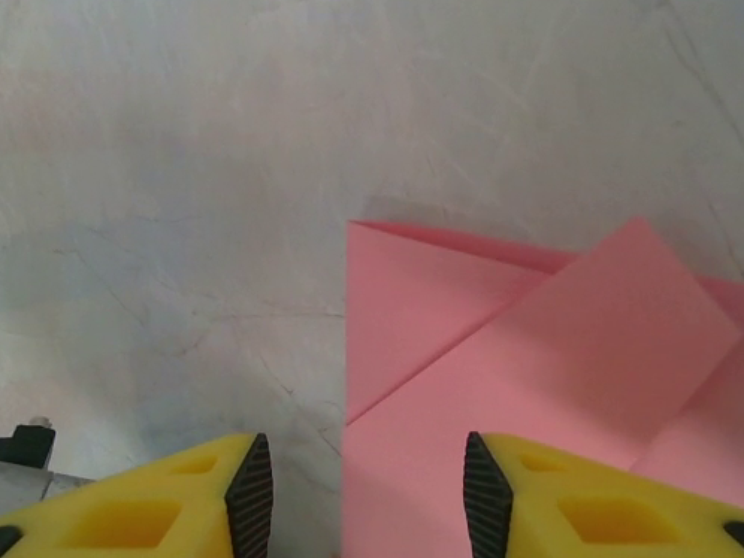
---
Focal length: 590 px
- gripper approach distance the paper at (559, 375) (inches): 0.9
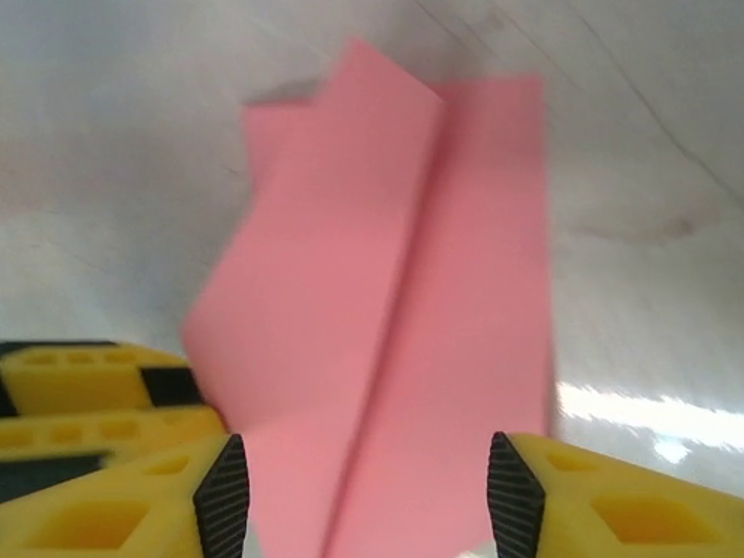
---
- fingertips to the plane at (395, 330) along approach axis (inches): 2.6
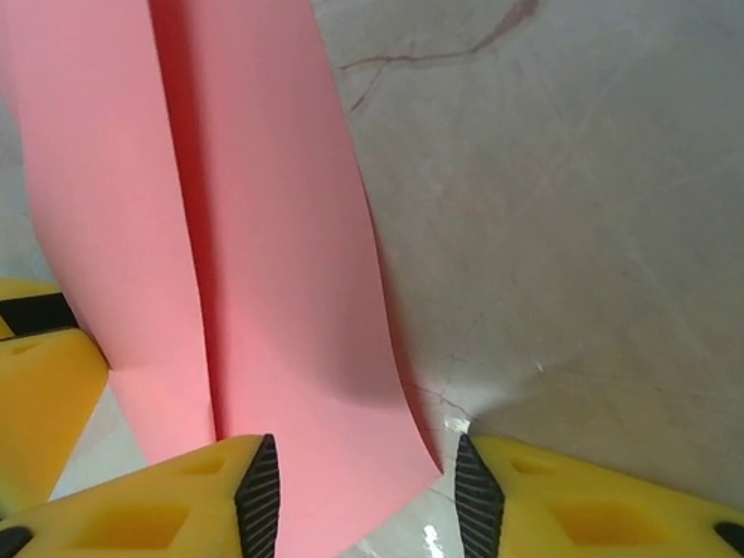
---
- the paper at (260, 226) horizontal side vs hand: left
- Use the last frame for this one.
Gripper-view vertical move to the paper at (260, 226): up
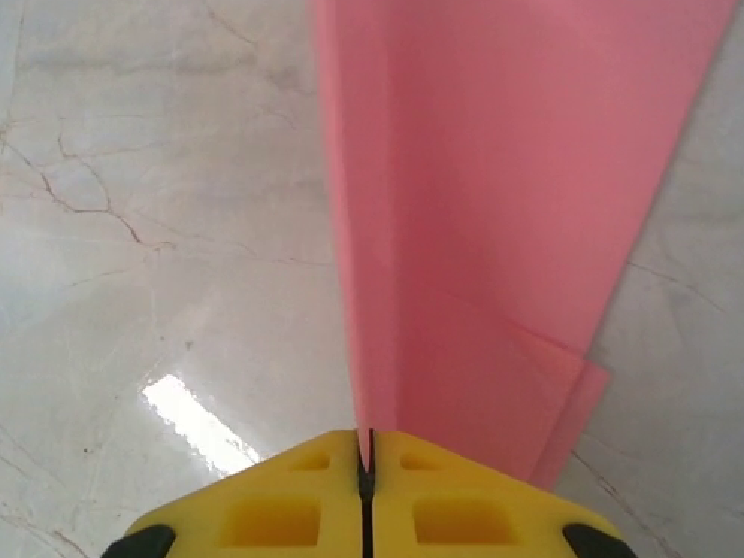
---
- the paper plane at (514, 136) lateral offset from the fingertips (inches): 1.1 right
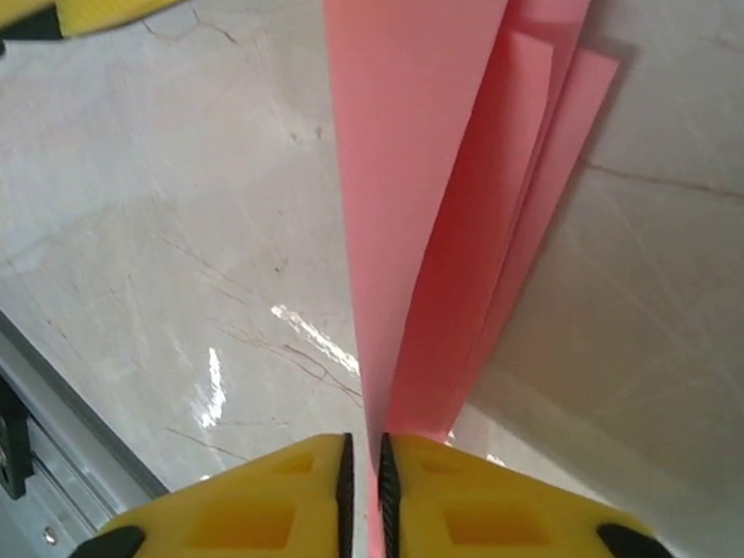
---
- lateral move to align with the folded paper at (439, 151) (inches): 0.4 right
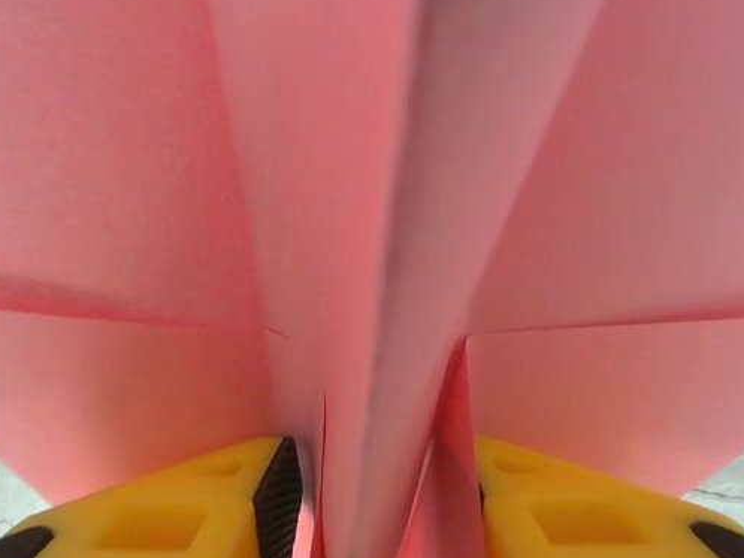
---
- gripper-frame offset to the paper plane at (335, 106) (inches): 0.2 left / 2.2 up / 0.2 forward
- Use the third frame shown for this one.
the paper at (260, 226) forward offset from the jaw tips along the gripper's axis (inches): 0.8
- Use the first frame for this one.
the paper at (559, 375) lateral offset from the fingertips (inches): 1.5 right
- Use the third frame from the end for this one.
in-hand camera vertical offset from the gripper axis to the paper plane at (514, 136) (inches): 1.6 up
